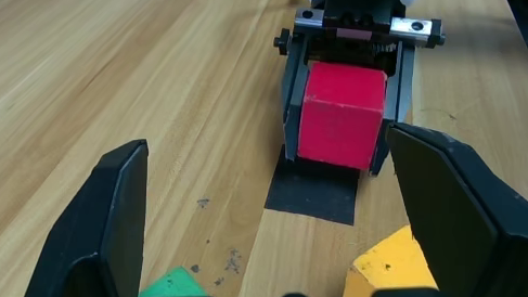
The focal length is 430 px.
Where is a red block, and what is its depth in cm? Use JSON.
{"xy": [344, 94], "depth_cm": 21.8}
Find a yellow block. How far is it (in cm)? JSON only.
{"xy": [395, 262], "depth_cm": 17.0}
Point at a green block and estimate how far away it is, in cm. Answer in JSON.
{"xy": [176, 284], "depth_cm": 16.7}
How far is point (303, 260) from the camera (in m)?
0.217
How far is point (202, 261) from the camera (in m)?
0.219
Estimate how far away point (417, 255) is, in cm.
17.2
